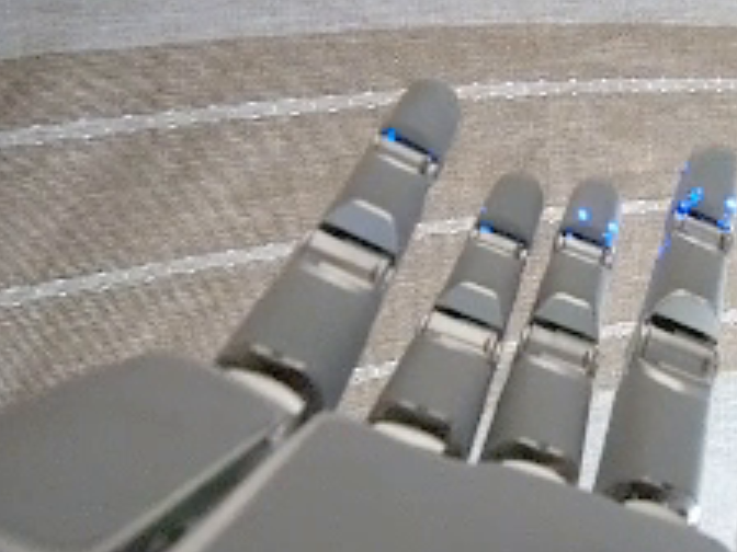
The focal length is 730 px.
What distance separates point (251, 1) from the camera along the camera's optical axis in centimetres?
65.5

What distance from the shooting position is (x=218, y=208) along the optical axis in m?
0.665

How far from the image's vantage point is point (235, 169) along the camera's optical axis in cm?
66.3

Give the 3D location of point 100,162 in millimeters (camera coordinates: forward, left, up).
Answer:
(666, 189, 80)

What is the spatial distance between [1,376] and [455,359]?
618mm

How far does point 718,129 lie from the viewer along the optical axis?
2.139 ft

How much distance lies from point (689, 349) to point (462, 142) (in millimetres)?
557

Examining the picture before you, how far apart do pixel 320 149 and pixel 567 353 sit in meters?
0.554

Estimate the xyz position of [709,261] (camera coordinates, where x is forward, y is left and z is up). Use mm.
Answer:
(124, -61, 3)

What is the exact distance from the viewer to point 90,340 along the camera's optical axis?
2.206 feet

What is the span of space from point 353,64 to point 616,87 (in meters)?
0.233

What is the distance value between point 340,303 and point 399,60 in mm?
567

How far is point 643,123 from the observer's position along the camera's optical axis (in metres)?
0.652

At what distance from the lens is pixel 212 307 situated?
669 mm

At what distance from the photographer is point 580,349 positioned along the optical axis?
0.401 ft

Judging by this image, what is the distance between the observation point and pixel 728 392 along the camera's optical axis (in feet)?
2.171

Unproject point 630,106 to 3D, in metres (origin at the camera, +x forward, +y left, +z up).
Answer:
(0.652, -0.240, 0.149)

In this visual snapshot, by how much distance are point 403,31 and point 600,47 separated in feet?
0.577
